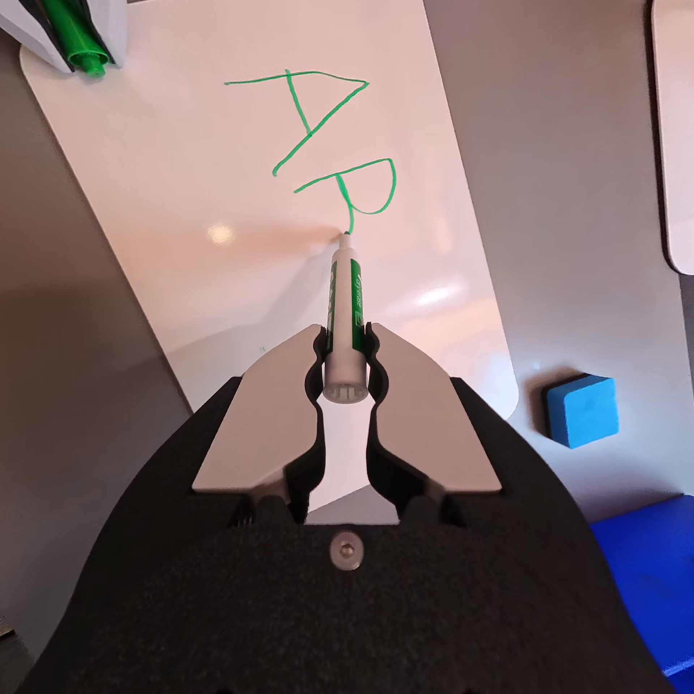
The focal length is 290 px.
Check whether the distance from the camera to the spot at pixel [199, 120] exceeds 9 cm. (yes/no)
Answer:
Yes.
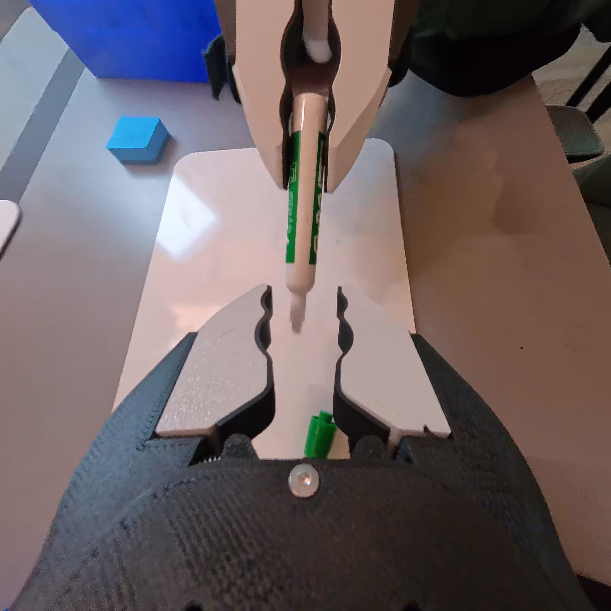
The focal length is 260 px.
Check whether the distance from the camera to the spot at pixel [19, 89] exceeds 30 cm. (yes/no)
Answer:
Yes.
